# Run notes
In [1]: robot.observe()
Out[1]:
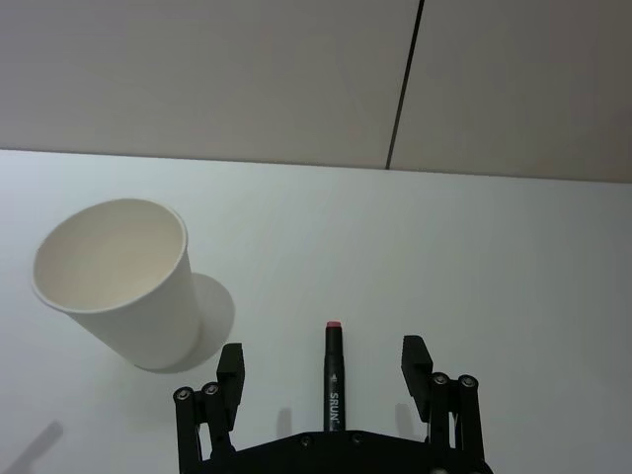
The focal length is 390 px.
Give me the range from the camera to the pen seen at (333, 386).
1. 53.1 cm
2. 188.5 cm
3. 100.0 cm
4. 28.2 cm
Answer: 4.
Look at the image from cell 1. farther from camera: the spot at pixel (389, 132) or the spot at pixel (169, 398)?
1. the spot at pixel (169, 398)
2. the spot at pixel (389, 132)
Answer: 2.
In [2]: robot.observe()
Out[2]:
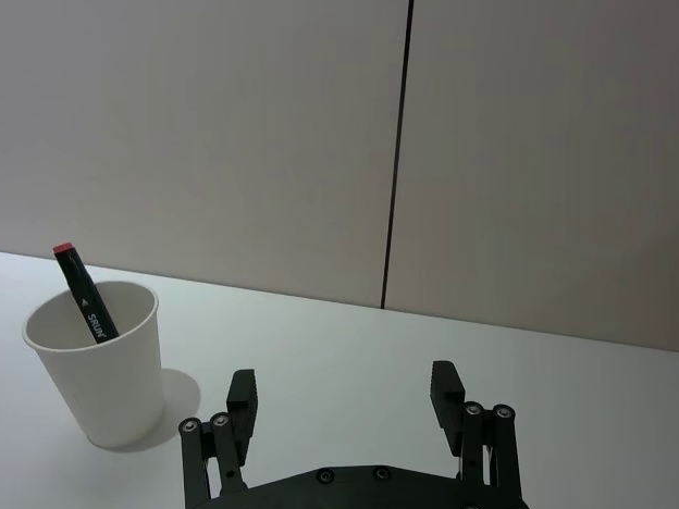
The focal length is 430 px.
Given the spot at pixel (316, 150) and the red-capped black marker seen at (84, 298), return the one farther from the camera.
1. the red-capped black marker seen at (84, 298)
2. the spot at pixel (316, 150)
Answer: 2.
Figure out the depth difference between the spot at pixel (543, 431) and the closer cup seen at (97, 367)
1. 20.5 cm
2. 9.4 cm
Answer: 2.
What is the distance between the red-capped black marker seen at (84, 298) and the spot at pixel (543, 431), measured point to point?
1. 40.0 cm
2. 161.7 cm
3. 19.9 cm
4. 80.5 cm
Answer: 1.
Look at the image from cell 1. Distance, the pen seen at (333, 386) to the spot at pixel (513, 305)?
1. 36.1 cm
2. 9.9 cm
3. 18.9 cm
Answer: 3.
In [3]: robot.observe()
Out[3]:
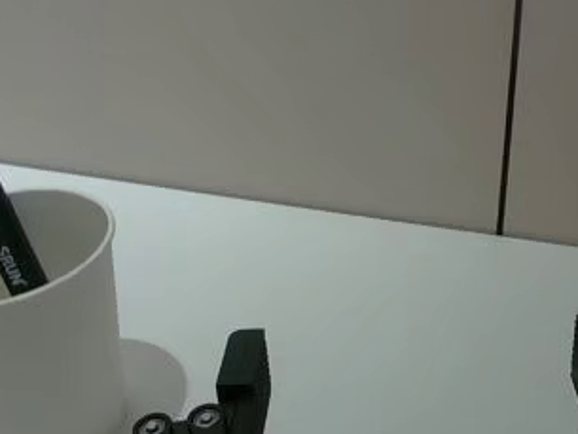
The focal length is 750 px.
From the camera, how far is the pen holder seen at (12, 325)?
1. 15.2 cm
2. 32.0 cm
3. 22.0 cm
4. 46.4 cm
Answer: 2.
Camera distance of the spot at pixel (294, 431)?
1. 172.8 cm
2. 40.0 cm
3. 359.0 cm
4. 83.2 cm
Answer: 2.
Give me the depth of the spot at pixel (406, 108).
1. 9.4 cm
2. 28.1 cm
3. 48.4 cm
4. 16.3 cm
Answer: 3.
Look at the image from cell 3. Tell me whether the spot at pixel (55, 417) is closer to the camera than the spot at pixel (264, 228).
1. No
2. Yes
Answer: 2.
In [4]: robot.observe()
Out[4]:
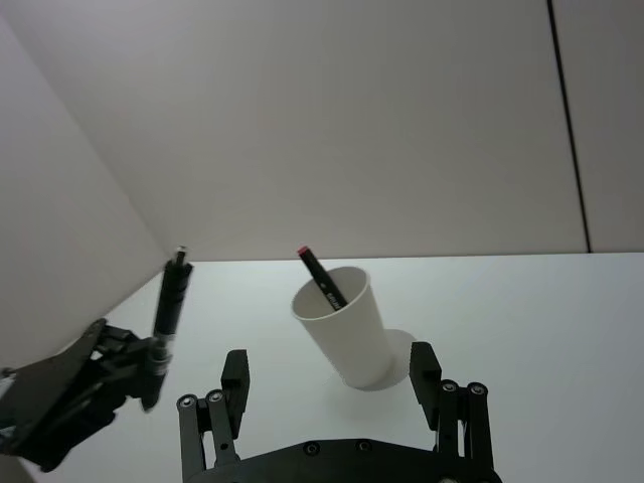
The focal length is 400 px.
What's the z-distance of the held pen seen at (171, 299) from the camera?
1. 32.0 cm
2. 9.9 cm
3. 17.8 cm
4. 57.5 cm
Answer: 3.
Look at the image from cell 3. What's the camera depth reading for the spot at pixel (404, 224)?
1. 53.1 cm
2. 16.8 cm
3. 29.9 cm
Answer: 1.
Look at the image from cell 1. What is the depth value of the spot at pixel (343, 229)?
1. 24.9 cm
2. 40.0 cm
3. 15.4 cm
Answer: 2.
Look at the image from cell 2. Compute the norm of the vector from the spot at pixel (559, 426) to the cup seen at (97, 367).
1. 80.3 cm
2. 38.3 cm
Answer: 2.
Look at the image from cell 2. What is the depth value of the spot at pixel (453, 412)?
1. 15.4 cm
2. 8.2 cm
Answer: 1.
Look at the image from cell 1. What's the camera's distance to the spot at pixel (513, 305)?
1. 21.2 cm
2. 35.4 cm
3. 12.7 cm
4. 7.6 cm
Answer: 2.
